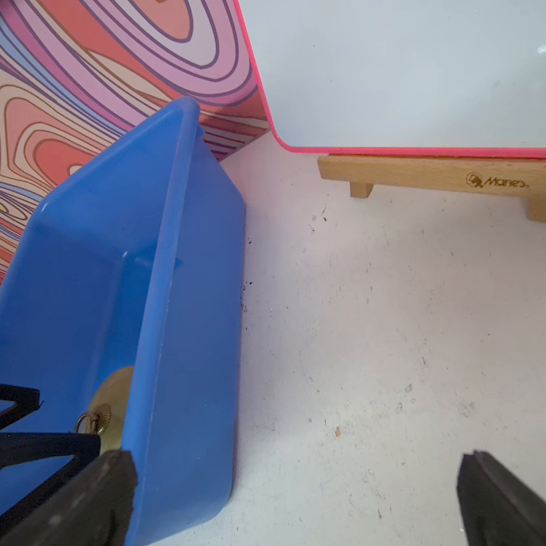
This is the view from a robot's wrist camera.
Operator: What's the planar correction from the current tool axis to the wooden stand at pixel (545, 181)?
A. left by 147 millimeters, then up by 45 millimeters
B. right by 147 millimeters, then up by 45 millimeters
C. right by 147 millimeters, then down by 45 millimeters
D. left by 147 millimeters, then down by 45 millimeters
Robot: B.
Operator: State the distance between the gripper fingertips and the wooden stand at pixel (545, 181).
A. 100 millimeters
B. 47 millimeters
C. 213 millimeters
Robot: C.
